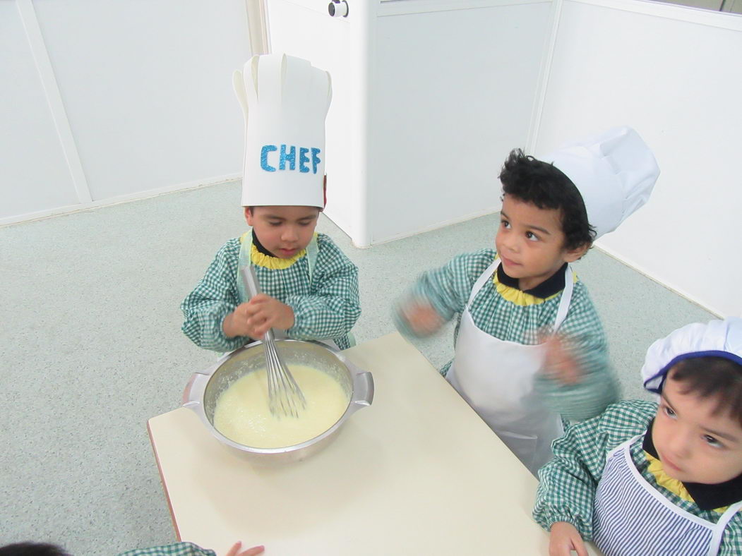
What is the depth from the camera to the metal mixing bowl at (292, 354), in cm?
68.6
